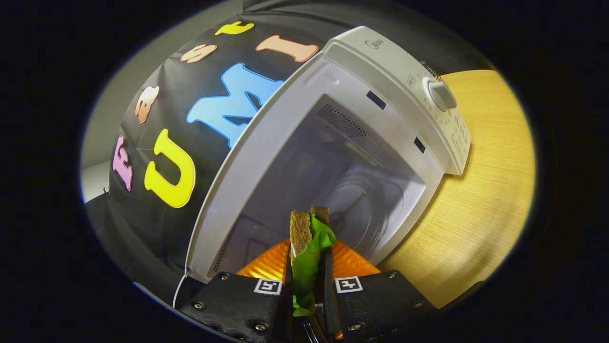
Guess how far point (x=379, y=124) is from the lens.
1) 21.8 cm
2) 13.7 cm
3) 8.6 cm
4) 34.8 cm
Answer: 2
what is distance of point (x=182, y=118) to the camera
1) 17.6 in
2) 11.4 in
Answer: 1
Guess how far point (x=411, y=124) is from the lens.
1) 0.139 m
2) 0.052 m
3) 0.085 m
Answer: 1
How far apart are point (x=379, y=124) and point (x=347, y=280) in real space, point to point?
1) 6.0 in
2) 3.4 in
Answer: 1
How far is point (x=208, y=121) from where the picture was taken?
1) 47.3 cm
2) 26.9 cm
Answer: 1
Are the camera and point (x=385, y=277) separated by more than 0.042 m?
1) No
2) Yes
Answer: 2
